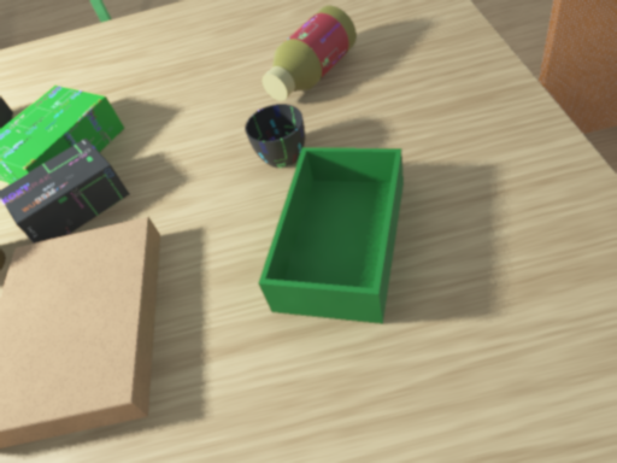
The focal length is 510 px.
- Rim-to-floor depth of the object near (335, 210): 3.4 centimeters
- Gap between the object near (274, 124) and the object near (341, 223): 1.9 centimeters
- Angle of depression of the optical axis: 49 degrees
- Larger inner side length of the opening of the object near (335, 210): 12.4 centimeters
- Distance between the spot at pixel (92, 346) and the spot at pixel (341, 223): 19.9 centimeters
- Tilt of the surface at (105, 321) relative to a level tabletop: 0 degrees
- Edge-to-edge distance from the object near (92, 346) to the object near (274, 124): 10.5 centimeters
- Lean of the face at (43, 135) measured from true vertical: 90 degrees
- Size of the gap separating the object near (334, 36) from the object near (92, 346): 17.8 centimeters
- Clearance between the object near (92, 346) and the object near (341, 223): 8.8 centimeters
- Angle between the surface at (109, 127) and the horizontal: 90 degrees
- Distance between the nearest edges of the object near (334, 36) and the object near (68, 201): 16.4 centimeters
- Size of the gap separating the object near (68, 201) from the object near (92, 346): 1.2 centimeters
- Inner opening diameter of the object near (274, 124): 4.9 centimeters
